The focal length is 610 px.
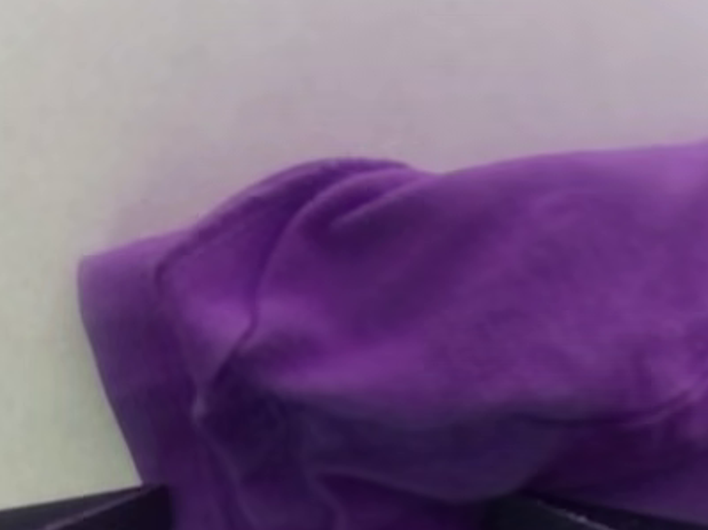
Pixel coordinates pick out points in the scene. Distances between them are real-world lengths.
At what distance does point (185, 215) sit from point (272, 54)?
0.04 m

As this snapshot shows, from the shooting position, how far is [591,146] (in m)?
0.14

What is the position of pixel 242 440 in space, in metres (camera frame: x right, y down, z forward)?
(-0.018, 0.029, 0.096)

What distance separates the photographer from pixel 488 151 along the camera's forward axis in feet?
0.45

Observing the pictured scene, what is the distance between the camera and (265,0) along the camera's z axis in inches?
5.23

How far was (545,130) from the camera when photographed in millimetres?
142

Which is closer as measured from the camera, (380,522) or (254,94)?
(380,522)

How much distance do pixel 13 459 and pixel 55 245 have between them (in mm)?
44

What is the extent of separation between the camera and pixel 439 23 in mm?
142

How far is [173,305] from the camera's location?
10.1 cm

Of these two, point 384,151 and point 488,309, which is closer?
point 488,309

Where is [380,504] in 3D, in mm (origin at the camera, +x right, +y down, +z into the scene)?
(5, 40, 97)

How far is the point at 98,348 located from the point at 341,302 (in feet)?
0.15

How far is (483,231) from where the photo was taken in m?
0.10

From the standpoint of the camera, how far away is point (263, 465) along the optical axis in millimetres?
96

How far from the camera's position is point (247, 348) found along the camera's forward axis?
0.311ft

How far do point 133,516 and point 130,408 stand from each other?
0.02 metres

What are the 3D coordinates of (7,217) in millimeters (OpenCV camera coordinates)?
(-71, -12, 112)

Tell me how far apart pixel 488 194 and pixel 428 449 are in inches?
1.75

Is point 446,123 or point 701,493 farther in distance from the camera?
point 446,123

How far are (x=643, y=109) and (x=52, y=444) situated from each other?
0.17 meters
